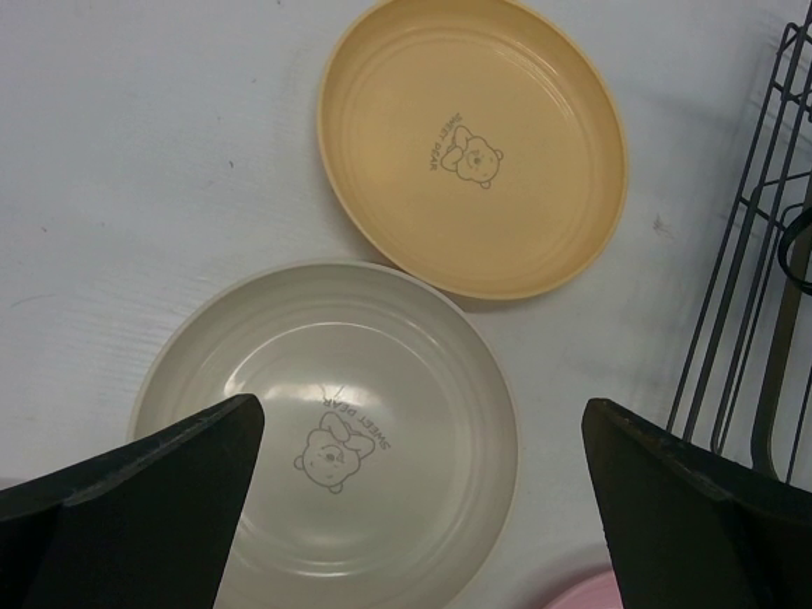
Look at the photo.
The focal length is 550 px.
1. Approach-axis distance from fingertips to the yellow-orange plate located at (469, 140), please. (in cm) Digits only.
24.0
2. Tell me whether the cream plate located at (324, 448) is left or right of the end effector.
left
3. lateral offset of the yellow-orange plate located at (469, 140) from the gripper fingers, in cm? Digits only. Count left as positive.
-2.1
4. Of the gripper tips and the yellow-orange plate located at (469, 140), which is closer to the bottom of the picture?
the gripper tips
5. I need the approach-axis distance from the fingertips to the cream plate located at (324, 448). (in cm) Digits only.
6.2
